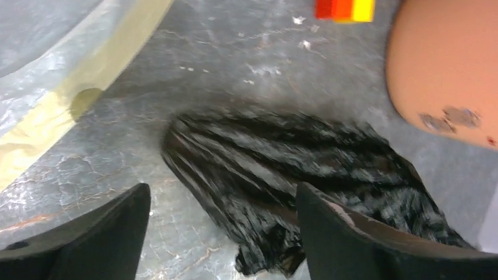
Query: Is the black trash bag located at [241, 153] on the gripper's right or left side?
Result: right
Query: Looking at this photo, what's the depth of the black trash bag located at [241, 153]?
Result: approx. 25.0 cm
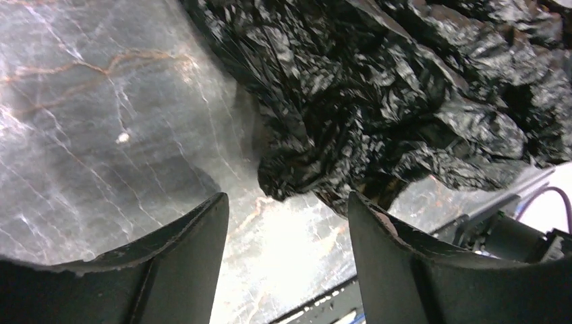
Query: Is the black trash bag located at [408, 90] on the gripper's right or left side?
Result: right
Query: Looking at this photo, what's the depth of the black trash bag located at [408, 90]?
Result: approx. 13.7 cm
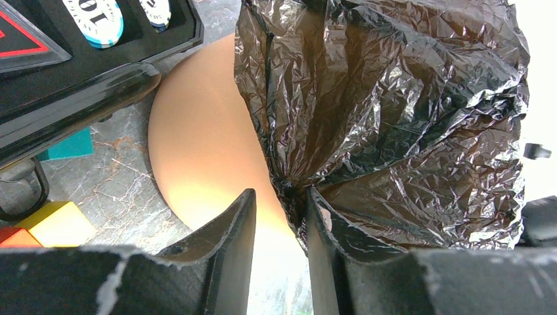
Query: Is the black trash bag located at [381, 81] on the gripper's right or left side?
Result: right
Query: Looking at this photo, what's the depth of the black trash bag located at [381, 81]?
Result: approx. 12.8 cm
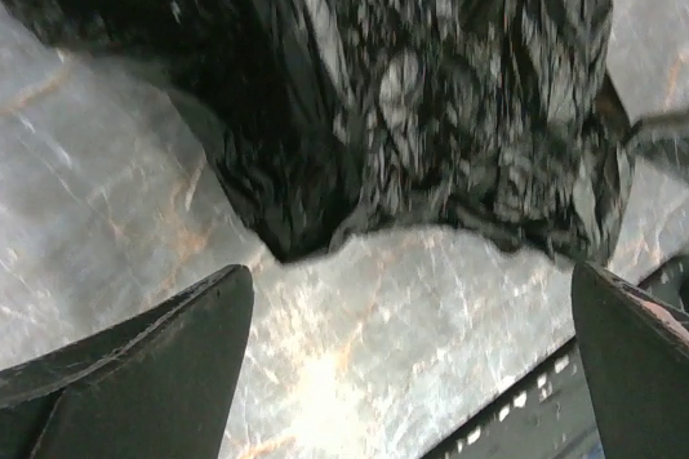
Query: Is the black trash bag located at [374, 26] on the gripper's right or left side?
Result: left
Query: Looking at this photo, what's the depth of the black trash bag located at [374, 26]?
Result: approx. 17.3 cm
